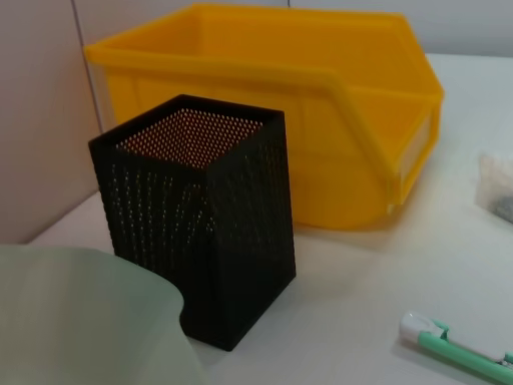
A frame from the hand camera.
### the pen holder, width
10 cm.

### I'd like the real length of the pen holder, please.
14 cm.

